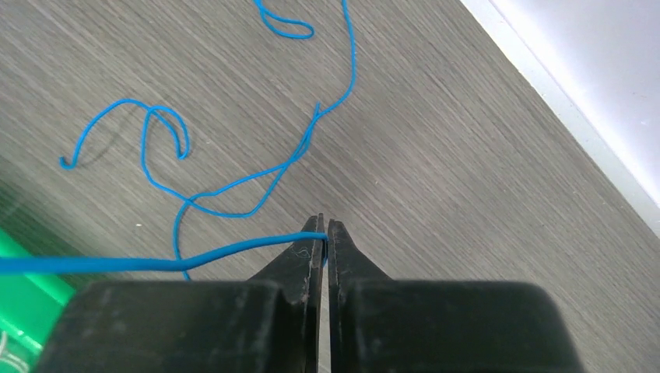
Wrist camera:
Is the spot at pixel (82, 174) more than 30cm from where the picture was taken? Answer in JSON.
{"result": false}
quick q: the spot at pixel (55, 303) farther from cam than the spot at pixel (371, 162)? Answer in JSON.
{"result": false}
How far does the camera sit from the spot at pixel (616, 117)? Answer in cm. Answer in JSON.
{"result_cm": 27.1}
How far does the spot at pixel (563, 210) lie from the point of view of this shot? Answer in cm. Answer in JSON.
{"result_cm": 26.9}
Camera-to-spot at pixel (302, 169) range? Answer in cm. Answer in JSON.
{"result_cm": 22.3}
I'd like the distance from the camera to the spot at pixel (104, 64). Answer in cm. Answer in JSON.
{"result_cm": 19.6}
